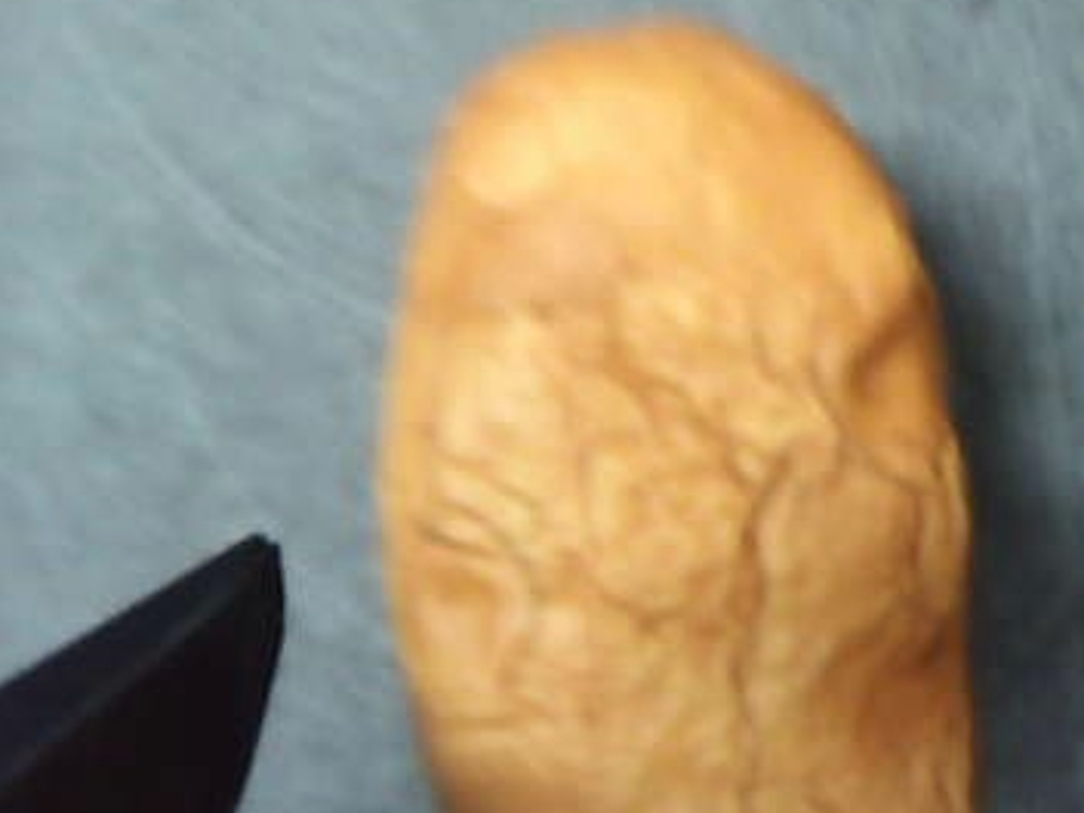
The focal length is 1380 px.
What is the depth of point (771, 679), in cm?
11.0
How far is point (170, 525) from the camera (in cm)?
15.8
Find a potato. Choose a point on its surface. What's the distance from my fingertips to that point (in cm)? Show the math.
Where the fingertips would meet: at (713, 577), depth ≈ 12.3 cm
Potato: at (679, 528), depth ≈ 11.2 cm
Ahead = object depth - fingertip depth = 11.2 - 12.3 = -1.1 cm
Right of the fingertips ≈ -0.3 cm
Down from the fingertips ≈ -0.7 cm
Total distance = sqrt(ahead^2 + right^2 + down^2) = sqrt((-1.1)^2 + (-0.3)^2 + (-0.7)^2) = 1.3 cm
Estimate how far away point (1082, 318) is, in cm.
15.9
